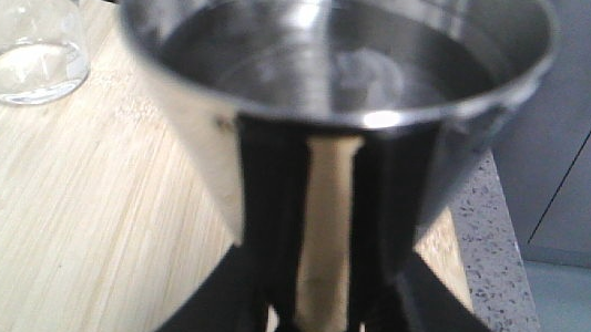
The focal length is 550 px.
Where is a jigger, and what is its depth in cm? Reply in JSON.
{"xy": [334, 68], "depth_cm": 9.8}
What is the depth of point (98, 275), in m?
0.17
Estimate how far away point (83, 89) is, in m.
0.24
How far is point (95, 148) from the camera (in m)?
0.22
